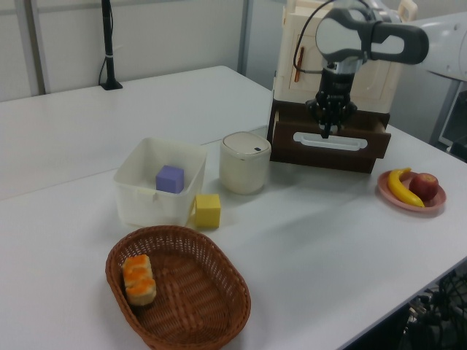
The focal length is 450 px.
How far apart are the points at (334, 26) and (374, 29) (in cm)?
9.1
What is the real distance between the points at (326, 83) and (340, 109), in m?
0.081
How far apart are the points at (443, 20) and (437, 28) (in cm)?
1.8
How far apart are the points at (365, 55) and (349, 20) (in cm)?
8.0
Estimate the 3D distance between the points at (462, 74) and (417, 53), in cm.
7.6
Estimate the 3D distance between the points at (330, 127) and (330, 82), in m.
0.131
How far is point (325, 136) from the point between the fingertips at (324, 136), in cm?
1.2
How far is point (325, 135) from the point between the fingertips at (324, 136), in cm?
1.5
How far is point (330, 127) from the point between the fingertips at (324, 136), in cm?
3.3
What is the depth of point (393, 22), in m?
0.878
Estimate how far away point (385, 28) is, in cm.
75.9
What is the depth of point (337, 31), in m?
0.839
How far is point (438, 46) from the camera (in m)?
0.705
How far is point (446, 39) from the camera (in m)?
0.696
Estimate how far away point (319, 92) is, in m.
1.067
